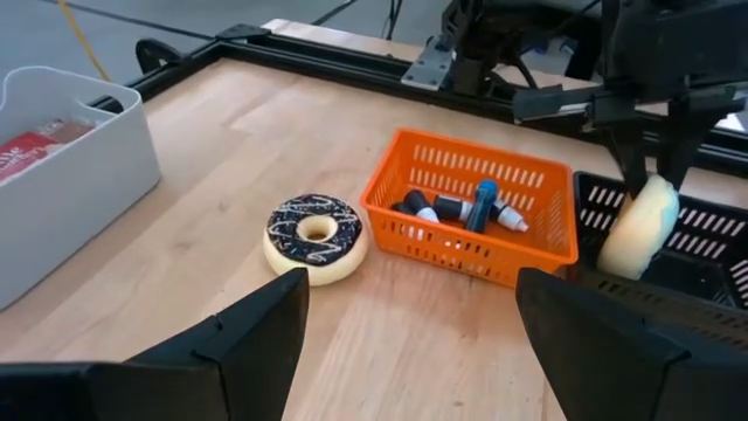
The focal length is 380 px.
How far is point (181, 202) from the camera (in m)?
0.343
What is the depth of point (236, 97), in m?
0.480
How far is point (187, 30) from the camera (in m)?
2.715
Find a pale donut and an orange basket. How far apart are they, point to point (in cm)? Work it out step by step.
Pale donut: at (648, 218), depth ≈ 25.5 cm
Orange basket: at (437, 164), depth ≈ 35.2 cm
Difference in the image plane ≈ 13.7 cm
Depth difference = 35.2 - 25.5 = 9.7 cm
Distance = √(difference in the image plane² + depth difference²) = √(13.7² + 9.7²) = 16.8 cm
